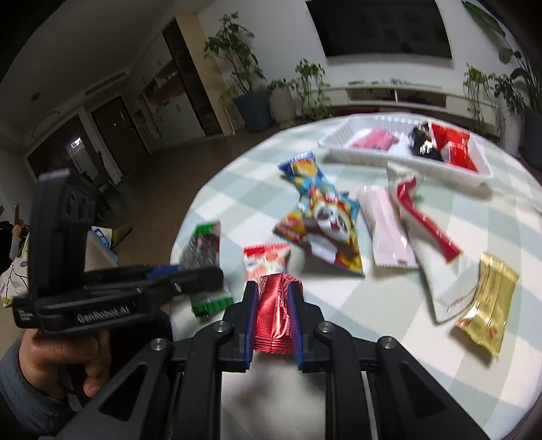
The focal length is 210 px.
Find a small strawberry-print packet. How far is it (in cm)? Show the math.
Location: (266, 262)
Endpoints: (244, 264), (288, 260)
Apparent size = √((288 - 244)² + (264 - 260)²) = 44 px
Actual size ≈ 3.8 cm
Depth = focal length · actual size / apparent size = 210 · 3.8 / 44 = 18.1 cm
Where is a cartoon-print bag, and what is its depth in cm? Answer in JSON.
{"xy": [325, 230], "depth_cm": 14.7}
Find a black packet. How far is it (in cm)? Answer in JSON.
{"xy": [423, 142], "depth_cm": 22.1}
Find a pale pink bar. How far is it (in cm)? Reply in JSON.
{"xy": [386, 230], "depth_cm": 16.0}
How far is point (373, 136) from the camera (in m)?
0.287
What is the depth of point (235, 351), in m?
0.069
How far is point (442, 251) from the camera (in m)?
0.118
